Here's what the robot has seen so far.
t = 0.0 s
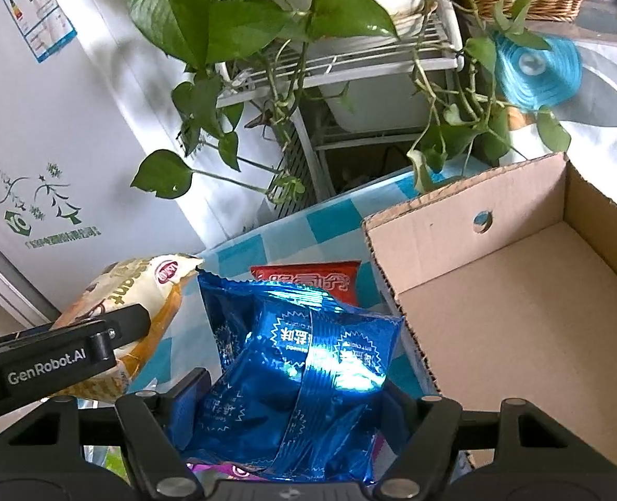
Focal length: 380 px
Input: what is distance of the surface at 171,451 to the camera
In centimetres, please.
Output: 6.3 cm
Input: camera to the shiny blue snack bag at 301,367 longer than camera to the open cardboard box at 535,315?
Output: no
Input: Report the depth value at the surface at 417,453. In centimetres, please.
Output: 6.4 cm
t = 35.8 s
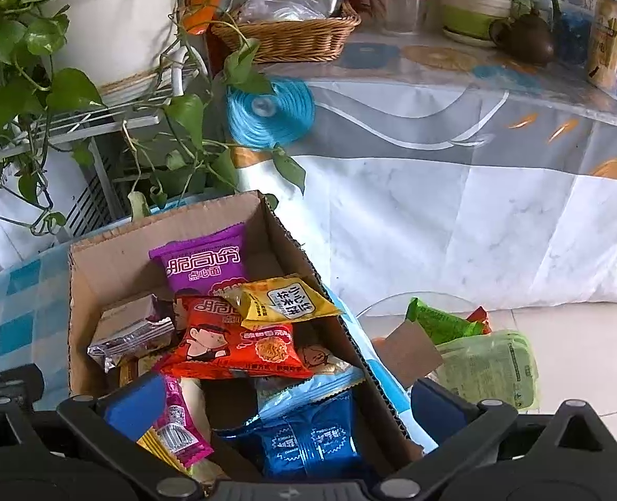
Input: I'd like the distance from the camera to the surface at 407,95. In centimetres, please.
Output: 41.2 cm
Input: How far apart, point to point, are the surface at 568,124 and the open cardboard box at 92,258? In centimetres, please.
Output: 57.7 cm
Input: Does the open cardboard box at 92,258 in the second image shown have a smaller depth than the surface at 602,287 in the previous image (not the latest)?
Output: no
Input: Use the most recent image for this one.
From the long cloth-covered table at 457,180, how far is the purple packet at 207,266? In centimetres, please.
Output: 34.7 cm
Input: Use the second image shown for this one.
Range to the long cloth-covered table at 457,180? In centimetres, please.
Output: 48.7 cm
